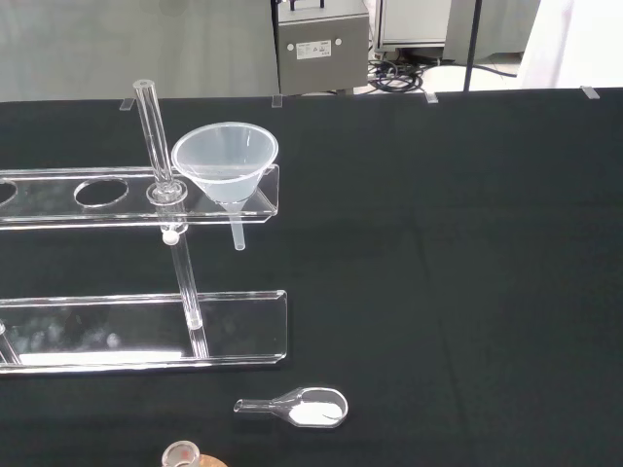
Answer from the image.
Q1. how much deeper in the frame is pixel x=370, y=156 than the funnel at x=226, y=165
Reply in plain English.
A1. I'd say 38.2 cm.

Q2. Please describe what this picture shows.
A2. A clear rack holding a translucent funnel and a glass tube stands on a black surface, with a small clear scoop-shaped vessel in front of it, the neck of another container at the bottom edge, and a grey box and cables in the background.

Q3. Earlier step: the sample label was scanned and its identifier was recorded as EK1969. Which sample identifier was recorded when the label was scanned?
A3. EK1969

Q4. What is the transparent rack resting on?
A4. A black surface

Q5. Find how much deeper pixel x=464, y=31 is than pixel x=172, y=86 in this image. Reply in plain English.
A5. by 55.9 cm

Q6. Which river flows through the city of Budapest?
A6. The Danube

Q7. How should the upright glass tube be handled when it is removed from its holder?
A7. Grip it gently and lift it straight up

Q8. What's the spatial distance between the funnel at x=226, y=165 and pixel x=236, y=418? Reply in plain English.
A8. Roughly 23.7 cm in a straight line.

